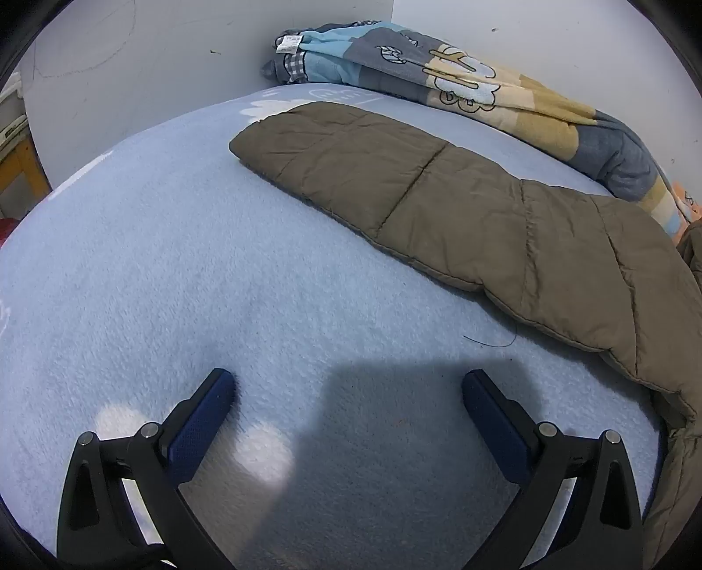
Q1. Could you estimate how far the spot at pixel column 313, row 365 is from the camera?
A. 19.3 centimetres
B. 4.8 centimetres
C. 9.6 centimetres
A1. C.

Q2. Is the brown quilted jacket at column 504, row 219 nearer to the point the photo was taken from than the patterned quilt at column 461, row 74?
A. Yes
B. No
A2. A.

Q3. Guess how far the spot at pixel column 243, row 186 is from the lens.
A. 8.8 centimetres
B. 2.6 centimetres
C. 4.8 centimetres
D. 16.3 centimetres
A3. D.

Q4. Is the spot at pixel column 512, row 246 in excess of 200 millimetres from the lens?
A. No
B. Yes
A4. A.

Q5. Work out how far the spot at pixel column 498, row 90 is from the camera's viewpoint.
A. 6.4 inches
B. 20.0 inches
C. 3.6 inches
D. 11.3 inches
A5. D.

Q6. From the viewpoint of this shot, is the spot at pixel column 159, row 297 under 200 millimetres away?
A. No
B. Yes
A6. B.

